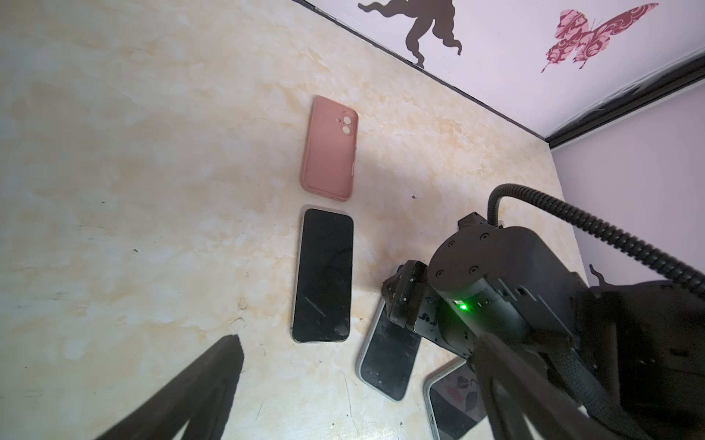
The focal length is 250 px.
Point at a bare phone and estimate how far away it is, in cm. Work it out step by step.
Position in the image: (324, 278)
Edge pixels: (297, 274), (351, 278)
Apparent span = sqrt((351 - 297)^2 + (278 - 274)^2) = 54 px
Physical span ≈ 6.8 cm
Distance = focal length * physical span / apparent span = 250 * 6.8 / 54 = 31.5 cm
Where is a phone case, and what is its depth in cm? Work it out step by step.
Position in the image: (329, 154)
Edge pixels: (306, 144), (355, 152)
Apparent span = sqrt((355 - 306)^2 + (152 - 144)^2) = 50 px
Physical span ≈ 7.7 cm
Distance = focal length * physical span / apparent span = 250 * 7.7 / 50 = 38.5 cm
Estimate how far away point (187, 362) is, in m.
0.224
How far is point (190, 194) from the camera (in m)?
0.264
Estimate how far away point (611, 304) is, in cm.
15.2
